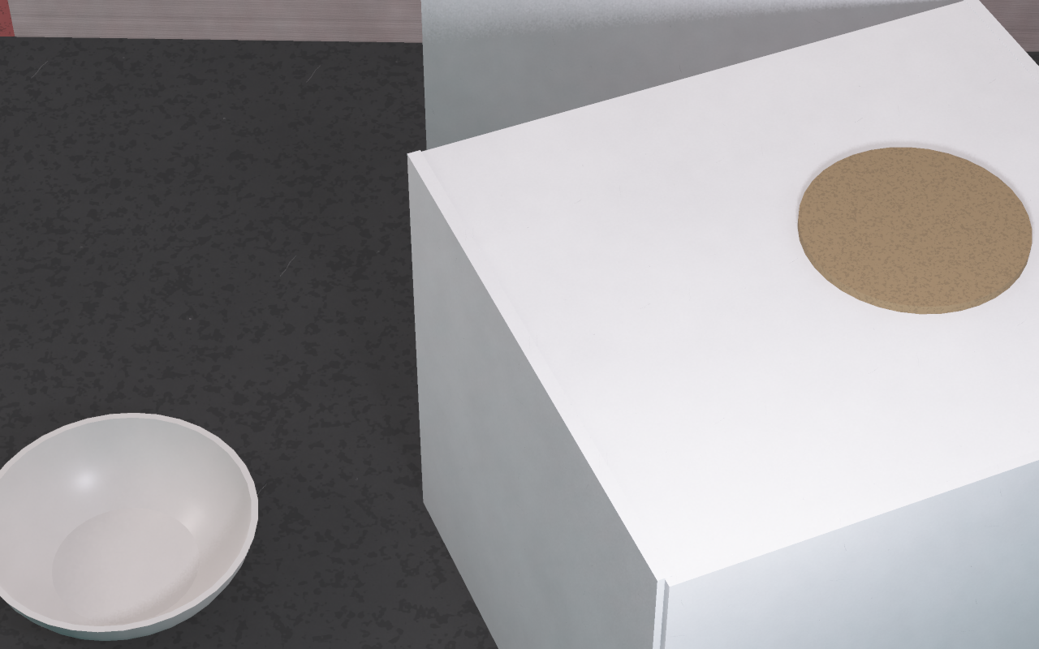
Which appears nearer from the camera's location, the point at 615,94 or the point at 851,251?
the point at 851,251

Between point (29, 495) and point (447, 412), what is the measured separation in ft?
0.68

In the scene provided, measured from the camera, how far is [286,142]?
125.3 cm

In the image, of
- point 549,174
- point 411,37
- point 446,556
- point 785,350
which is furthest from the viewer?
point 411,37

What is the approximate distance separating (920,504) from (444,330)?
232mm

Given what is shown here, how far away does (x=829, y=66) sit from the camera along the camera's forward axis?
3.156 ft

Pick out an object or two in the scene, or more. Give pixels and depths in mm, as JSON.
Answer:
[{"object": "coaster", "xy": [915, 230], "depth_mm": 887}]

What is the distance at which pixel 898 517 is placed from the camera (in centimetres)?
80.1

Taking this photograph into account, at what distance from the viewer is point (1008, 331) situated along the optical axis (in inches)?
33.69

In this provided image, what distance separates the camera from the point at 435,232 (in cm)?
91.7

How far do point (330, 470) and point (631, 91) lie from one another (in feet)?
0.75

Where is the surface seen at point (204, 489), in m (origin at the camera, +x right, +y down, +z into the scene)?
(-0.143, 0.075, 1.062)

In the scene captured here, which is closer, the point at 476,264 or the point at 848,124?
the point at 476,264

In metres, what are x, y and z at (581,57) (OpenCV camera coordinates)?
(0.029, -0.125, 1.092)

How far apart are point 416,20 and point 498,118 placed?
21.52 inches

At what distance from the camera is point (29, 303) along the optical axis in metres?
1.17

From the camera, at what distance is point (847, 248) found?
88.0cm

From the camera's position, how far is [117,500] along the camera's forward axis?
1070 millimetres
